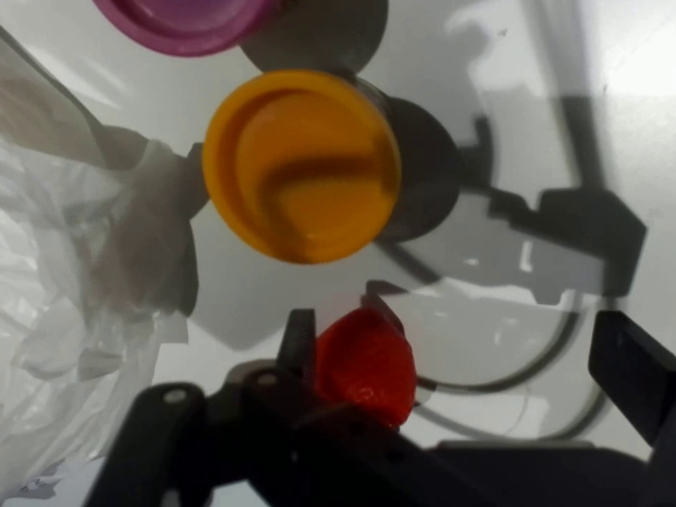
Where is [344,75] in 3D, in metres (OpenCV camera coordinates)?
(0.002, -0.060, 0.174)

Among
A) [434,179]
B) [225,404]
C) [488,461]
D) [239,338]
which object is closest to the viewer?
[488,461]

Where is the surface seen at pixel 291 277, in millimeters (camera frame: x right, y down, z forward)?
(-19, 10, 213)

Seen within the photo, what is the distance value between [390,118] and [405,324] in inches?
3.28

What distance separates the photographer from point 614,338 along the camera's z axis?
143 millimetres

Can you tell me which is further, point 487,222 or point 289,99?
point 487,222

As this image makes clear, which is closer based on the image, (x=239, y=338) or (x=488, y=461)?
(x=488, y=461)

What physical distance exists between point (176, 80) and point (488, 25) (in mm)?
109

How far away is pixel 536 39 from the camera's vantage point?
0.512ft

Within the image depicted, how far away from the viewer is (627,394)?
13.6 cm

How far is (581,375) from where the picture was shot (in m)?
0.202

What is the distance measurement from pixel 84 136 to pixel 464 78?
5.42 inches

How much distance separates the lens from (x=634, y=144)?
162 millimetres

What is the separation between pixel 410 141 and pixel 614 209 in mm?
73

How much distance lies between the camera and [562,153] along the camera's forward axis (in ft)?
0.553

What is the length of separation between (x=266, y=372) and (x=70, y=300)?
100 mm

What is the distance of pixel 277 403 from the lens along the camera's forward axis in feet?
0.352

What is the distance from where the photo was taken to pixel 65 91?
0.654ft

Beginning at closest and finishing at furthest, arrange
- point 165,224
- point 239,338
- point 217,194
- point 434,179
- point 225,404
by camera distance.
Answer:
point 225,404 < point 217,194 < point 434,179 < point 165,224 < point 239,338

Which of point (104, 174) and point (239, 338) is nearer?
point (104, 174)

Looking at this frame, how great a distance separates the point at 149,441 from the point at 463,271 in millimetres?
132

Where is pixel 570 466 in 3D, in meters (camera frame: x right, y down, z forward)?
(0.041, 0.037, 0.089)

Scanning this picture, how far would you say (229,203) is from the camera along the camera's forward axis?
14.1 cm
